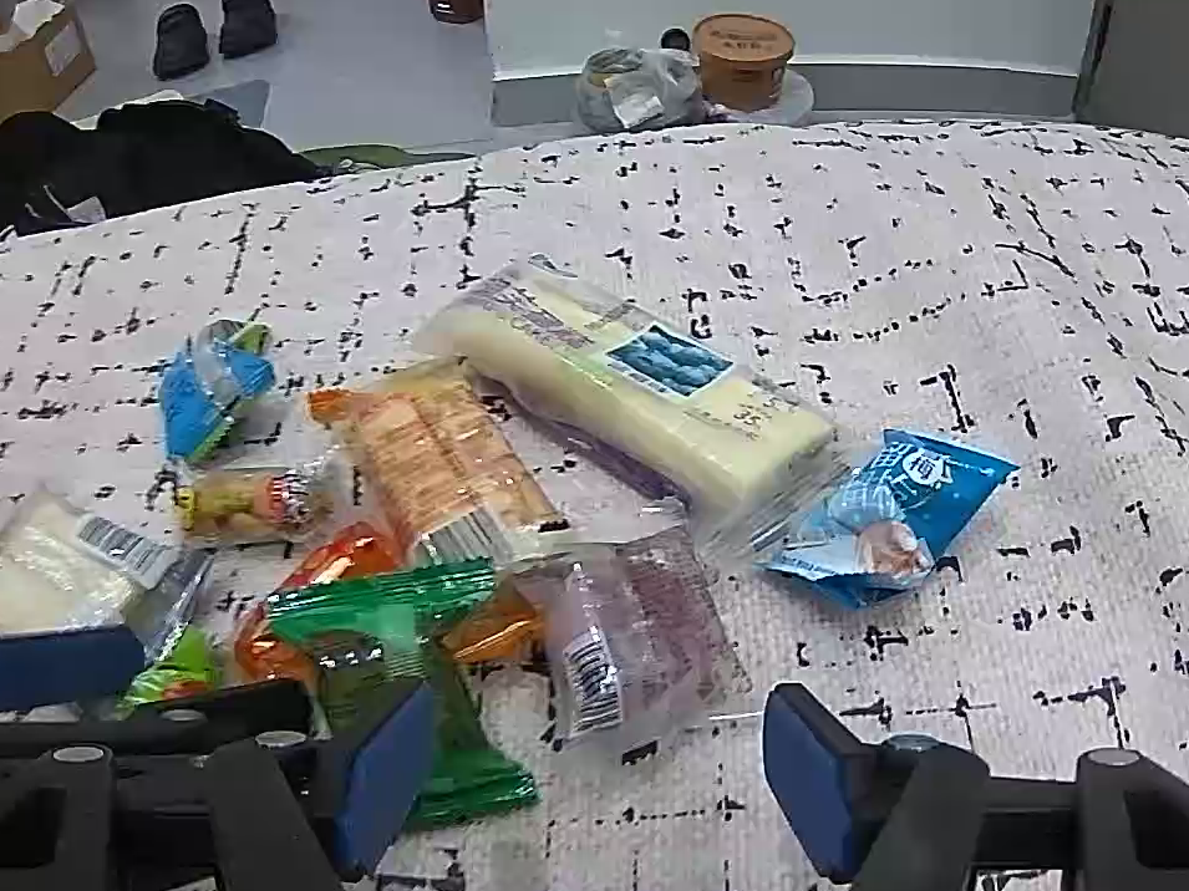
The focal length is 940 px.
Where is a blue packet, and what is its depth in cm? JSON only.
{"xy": [880, 534], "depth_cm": 21.5}
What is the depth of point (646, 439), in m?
0.242
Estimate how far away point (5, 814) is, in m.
0.070
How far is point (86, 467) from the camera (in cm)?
29.8
